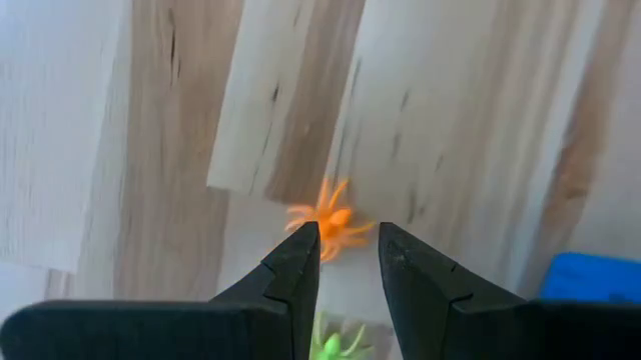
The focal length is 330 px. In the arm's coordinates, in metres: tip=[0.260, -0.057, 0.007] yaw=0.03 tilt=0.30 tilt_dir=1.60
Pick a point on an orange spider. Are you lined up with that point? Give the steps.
Orange spider: at (329, 217)
Going straight down, the gripper lands at: (348, 229)
Error right in the image: about -0.008 m
Error up in the image: about 0.004 m
Image right, in the arm's axes = (cos(yaw), sin(yaw)) = (cos(0.03), sin(0.03)) = (1.000, 0.030)
Image up, in the arm's axes = (-sin(yaw), cos(yaw)) = (-0.030, 1.000)
Move = error right * image right + error up * image up = -0.008 * (1.000, 0.030) + 0.004 * (-0.030, 1.000) = (-0.008, 0.004) m
Target = tip + move = (0.260, -0.057) + (-0.008, 0.004) = (0.252, -0.053) m
Distance to move = sqrt((-0.008)^2 + 0.004^2) = 0.009 m
Lined up (within 0.02 m)? 0.009 < 0.02, so yes
